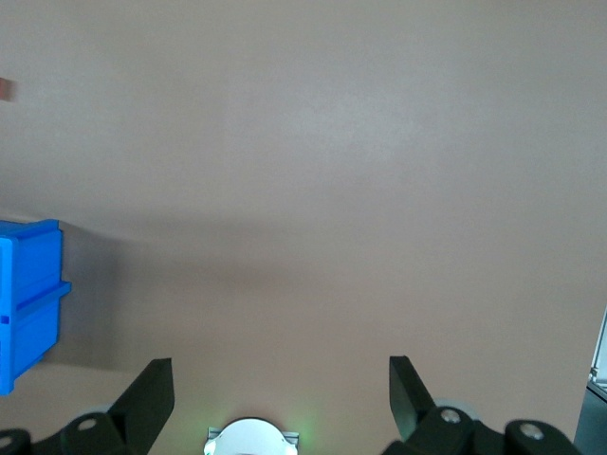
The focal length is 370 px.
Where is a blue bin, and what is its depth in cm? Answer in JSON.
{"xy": [28, 303], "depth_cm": 58.2}
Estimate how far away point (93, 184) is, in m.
0.653
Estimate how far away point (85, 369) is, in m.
0.715
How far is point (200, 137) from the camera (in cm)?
64.2
